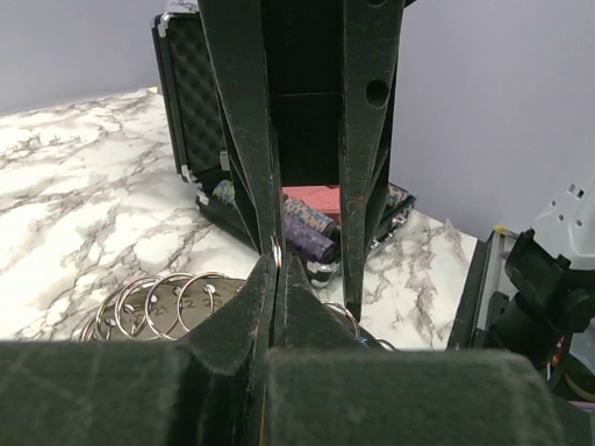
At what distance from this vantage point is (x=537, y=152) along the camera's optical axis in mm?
713

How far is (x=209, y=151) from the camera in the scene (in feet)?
2.031

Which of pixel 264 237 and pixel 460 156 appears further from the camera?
pixel 460 156

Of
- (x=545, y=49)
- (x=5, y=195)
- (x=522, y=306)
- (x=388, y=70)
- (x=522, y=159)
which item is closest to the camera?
(x=388, y=70)

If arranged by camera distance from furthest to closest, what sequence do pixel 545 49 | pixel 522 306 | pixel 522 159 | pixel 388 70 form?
pixel 522 159, pixel 545 49, pixel 522 306, pixel 388 70

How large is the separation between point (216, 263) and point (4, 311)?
211 millimetres

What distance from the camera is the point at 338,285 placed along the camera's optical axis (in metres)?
0.550

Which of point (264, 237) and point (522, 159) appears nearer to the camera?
point (264, 237)

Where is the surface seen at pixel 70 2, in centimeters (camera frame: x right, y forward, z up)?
(-36.2, 71.1, 35.1)

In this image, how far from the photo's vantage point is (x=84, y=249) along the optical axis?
48.8 centimetres

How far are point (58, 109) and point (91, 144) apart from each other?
132mm

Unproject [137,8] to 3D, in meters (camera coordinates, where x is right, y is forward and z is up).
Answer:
(-0.299, 0.836, 0.401)

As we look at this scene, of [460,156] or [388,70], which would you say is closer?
[388,70]

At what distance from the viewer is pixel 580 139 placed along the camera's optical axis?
0.678 meters

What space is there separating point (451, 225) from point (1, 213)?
64.3 centimetres

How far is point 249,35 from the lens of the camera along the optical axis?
6.07 inches

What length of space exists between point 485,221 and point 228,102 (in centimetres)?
72.8

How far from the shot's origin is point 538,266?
452 millimetres

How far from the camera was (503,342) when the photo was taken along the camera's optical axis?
20.28 inches

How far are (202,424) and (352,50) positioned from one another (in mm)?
135

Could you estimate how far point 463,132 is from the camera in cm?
75.0

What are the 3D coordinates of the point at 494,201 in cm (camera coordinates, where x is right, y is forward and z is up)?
(33.8, 77.5, 3.7)

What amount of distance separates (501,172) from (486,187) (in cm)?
3.6
